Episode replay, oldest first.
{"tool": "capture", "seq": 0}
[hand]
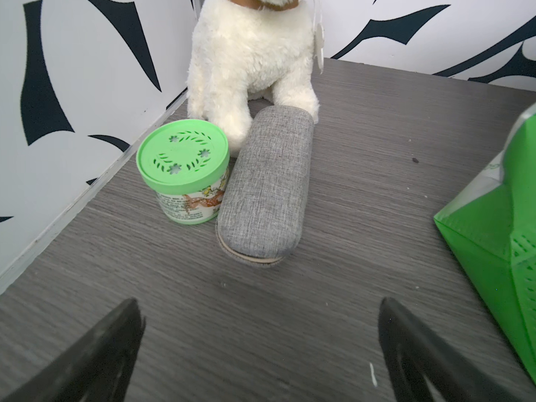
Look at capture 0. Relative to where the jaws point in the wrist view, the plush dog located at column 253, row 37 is nine centimetres up.
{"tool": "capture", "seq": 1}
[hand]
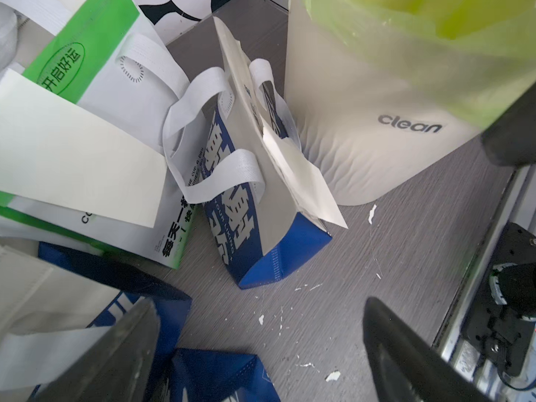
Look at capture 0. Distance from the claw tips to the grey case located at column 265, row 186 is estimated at nine centimetres.
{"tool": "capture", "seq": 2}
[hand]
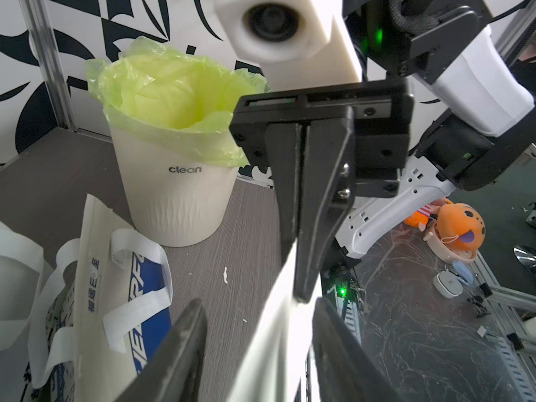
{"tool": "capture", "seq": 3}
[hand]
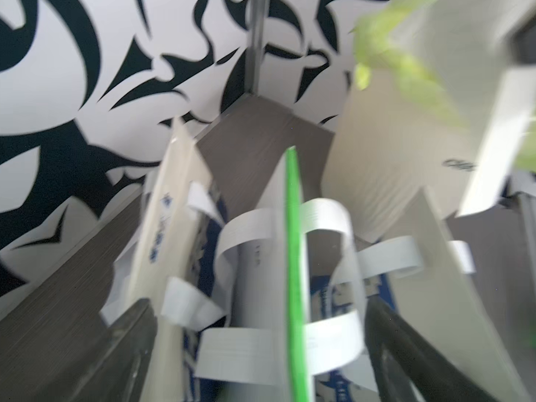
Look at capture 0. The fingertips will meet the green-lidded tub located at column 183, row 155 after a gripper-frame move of five centimetres to the left, two centimetres up and ten centimetres forward.
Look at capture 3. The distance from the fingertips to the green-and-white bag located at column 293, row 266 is six centimetres.
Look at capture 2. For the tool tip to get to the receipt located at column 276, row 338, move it one centimetre to the right, one centimetre down and zero centimetres back.
